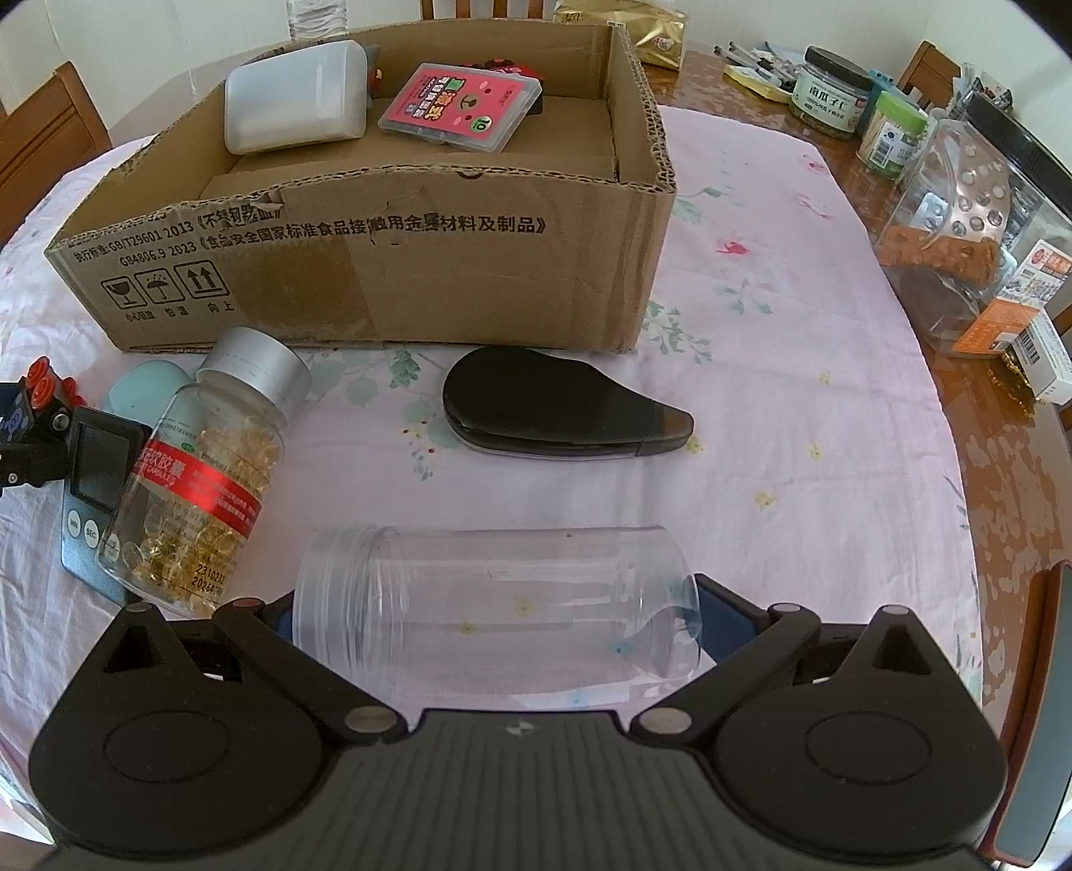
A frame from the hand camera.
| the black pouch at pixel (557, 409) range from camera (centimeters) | 16.4 |
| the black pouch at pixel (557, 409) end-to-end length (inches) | 3.4 |
